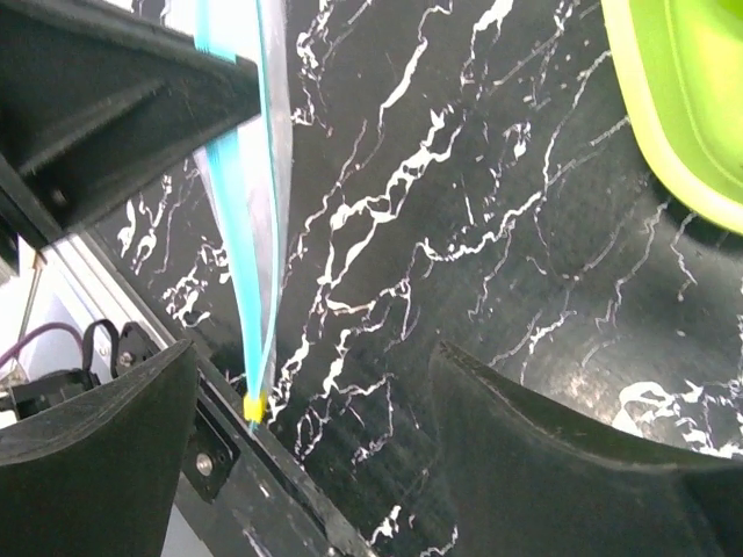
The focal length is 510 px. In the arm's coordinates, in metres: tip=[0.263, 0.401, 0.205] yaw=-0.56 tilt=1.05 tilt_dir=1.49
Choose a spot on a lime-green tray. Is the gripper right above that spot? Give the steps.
Lime-green tray: pixel (709, 55)
Spot straight below the gripper: (512, 316)
Gap right in the image ≈ 0.094 m
Gap up in the image ≈ 0.125 m
Image right, in the arm's axes = (cos(yaw), sin(yaw)) = (cos(-0.56), sin(-0.56)) = (0.847, -0.531)
Image up, in the arm's axes = (-sin(yaw), cos(yaw)) = (0.531, 0.847)
Move = gap right × image right + gap up × image up = 0.094 × (0.847, -0.531) + 0.125 × (0.531, 0.847) = (0.146, 0.056) m
Goal = tip + move = (0.263, 0.401) + (0.146, 0.056) = (0.409, 0.457) m
Distance to move = √(0.146² + 0.056²) = 0.156 m
Lined up (within 0.02 m)? 0.156 ≥ 0.02, so no
